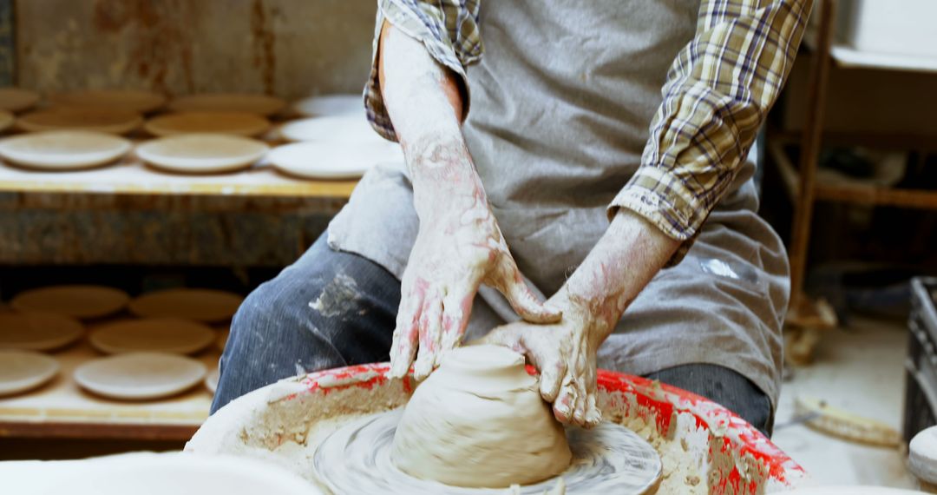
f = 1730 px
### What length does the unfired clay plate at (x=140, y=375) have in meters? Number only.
0.24

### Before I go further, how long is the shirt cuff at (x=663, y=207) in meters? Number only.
0.11

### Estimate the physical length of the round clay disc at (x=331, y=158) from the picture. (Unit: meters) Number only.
0.24

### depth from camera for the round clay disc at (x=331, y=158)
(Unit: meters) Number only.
3.13

